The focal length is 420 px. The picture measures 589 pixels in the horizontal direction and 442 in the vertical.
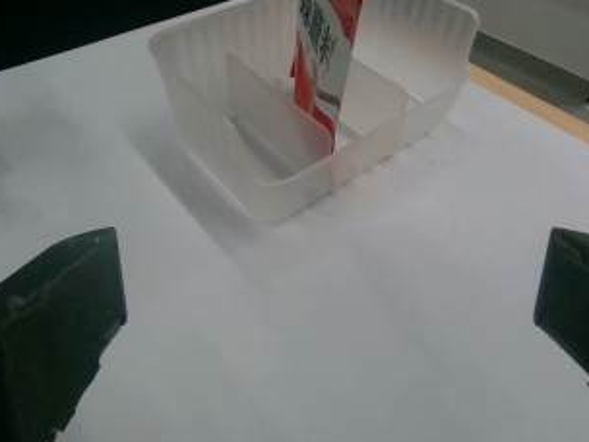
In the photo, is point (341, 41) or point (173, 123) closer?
point (341, 41)

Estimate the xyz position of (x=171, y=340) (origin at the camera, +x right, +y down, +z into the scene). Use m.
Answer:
(-0.074, 0.071, 0.252)

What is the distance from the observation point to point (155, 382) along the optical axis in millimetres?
236

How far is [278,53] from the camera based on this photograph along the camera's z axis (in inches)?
14.77

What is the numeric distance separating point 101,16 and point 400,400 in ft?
4.203

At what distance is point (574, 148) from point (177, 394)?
1.236ft

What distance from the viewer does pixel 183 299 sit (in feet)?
0.882

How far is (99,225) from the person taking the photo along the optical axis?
0.995 ft

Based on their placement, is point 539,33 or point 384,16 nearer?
point 384,16

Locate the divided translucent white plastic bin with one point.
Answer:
[212,101]

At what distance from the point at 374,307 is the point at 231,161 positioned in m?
0.134

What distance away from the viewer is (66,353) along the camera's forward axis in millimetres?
68

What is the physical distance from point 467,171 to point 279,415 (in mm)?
242

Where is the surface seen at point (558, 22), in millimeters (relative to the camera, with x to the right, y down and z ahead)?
(910, -685, 1437)

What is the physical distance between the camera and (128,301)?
266 millimetres

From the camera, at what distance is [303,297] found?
27.1cm

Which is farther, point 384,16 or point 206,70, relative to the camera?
point 384,16

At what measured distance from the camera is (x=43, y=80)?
0.416 m
